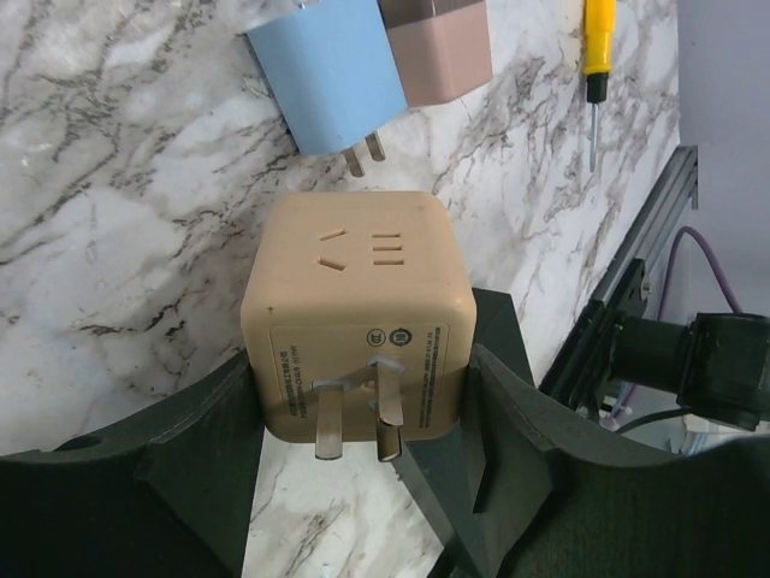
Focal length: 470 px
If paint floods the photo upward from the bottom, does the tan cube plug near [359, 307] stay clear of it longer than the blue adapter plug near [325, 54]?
no
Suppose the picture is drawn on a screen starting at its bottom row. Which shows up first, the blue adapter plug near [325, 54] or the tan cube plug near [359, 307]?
the tan cube plug
